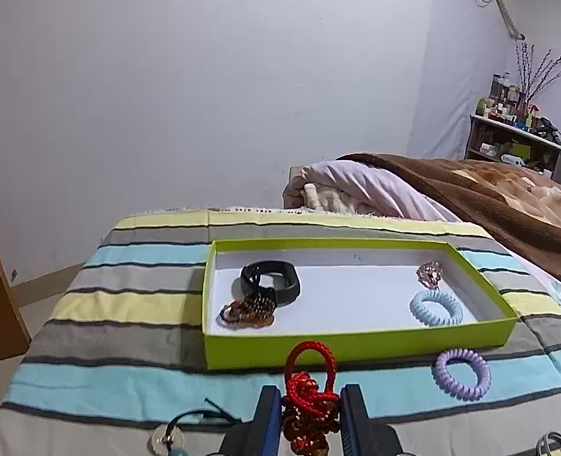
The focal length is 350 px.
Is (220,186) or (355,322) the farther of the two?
(220,186)

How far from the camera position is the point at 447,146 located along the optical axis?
2127 mm

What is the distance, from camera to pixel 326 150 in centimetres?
162.1

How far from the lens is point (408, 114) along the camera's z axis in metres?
1.810

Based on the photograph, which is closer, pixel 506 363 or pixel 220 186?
pixel 506 363

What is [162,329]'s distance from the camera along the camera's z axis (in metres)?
0.274

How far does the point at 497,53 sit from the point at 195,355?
2.828 meters

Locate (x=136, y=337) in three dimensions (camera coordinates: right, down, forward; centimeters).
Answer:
(-12.0, 8.5, 26.1)

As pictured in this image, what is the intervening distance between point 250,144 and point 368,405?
4.258ft

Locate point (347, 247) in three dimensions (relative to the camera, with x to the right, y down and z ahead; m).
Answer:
(0.074, 0.021, 0.380)

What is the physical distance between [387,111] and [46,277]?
5.677 feet

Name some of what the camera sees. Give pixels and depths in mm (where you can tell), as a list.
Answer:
- red knotted cord ornament [309,408]
- purple coil tie [462,373]
- pink trinket [429,272]: 372 mm
- pale blue coil tie [437,306]
- striped bedspread [97,367]: 227 mm
- black band [271,280]

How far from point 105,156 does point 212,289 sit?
102.8 cm

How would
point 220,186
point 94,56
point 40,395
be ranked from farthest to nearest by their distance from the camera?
point 220,186 > point 94,56 > point 40,395

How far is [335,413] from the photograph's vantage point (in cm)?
10.1

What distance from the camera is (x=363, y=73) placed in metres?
1.544

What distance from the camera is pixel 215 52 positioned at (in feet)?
3.856

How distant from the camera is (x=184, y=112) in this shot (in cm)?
121.2
